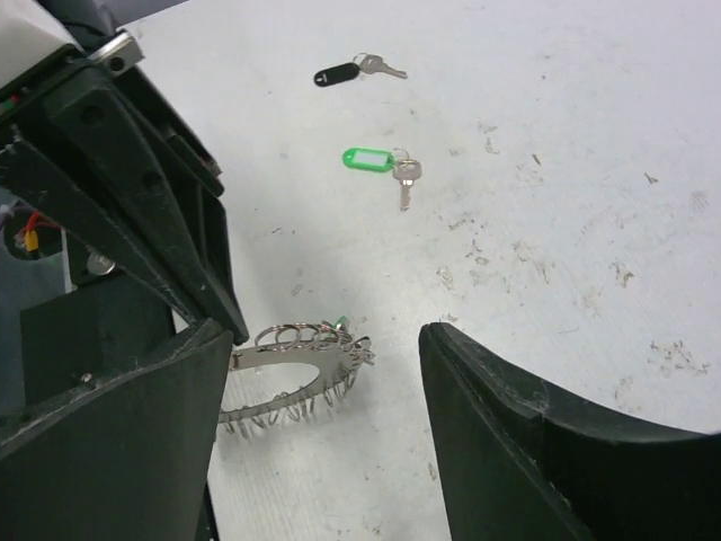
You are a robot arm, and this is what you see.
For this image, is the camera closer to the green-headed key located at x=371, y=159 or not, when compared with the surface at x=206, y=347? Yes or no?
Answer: No
